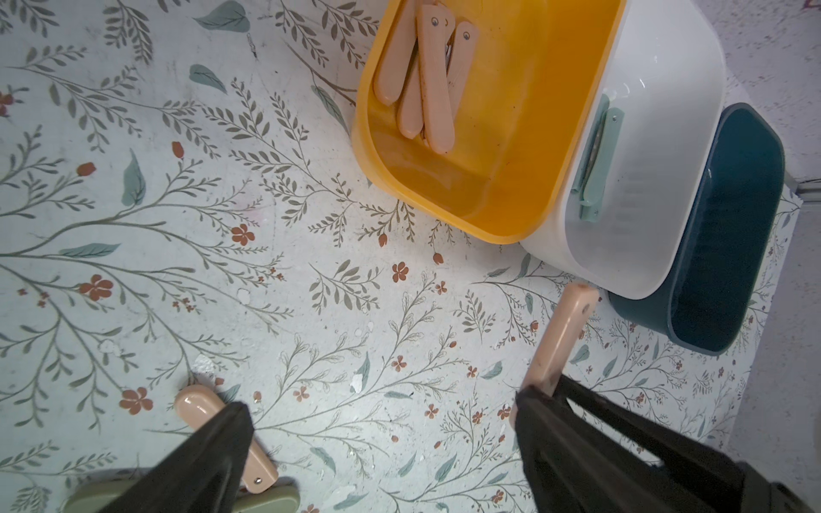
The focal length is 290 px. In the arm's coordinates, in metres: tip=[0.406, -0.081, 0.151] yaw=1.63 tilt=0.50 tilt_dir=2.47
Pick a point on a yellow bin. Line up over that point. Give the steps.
Yellow bin: at (488, 187)
Spot straight below the gripper: (329, 302)
Gap right in the picture ≈ 0.149 m
Gap up in the picture ≈ 0.090 m
Picture right, in the arm's axes = (cos(yaw), sin(yaw)) = (cos(1.63), sin(1.63)) = (-0.059, 0.998)
Picture up, in the arm's axes = (-sin(yaw), cos(yaw)) = (-0.998, -0.059)
Move = gap right · picture right + gap up · picture up = 0.149 · (-0.059, 0.998) + 0.090 · (-0.998, -0.059) = (-0.099, 0.143) m
New position = tip + move = (0.406, -0.081) + (-0.099, 0.143) = (0.307, 0.062) m
Distance to move = √((-0.099)² + 0.143²) = 0.174 m
Lined up to begin with (within 0.02 m)? 0.174 ≥ 0.02, so no
